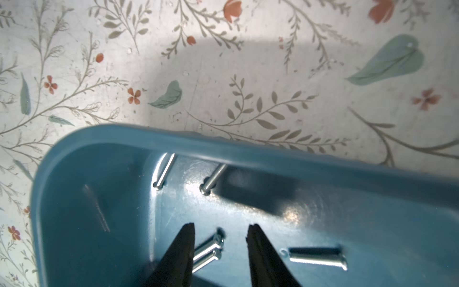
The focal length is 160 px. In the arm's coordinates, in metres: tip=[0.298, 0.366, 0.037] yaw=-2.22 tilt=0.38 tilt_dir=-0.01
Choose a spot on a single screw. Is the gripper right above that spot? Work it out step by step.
Single screw: pixel (317, 256)
Where the gripper would land: (232, 210)
Gap right in the image ≈ 0.058 m
Gap up in the image ≈ -0.024 m
Image right, in the arm's axes = (cos(yaw), sin(yaw)) = (cos(-2.22), sin(-2.22)) = (-0.605, -0.797)
Image up, in the arm's axes = (-sin(yaw), cos(yaw)) = (0.797, -0.605)
Move = gap right × image right + gap up × image up = 0.058 × (-0.605, -0.797) + (-0.024) × (0.797, -0.605) = (-0.054, -0.032) m
New position = tip + move = (0.298, 0.366) + (-0.054, -0.032) = (0.244, 0.334) m
Distance to move = √((-0.054)² + (-0.032)²) = 0.063 m
Lined up (within 0.02 m)? 0.063 ≥ 0.02, so no
